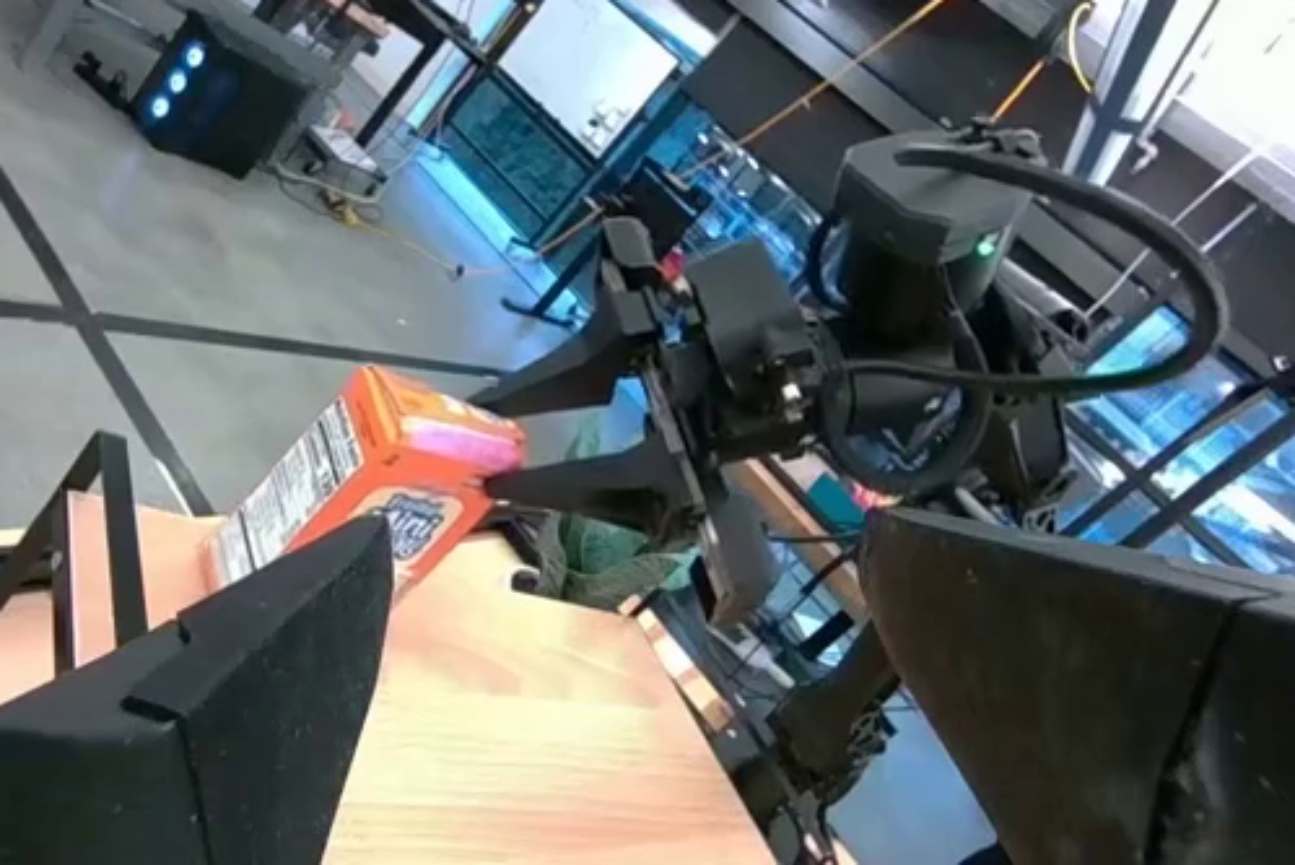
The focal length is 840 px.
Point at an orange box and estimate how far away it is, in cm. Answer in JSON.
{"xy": [398, 450], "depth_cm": 30.5}
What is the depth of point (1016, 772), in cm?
7.8
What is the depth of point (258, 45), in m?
3.179
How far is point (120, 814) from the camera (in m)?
0.054
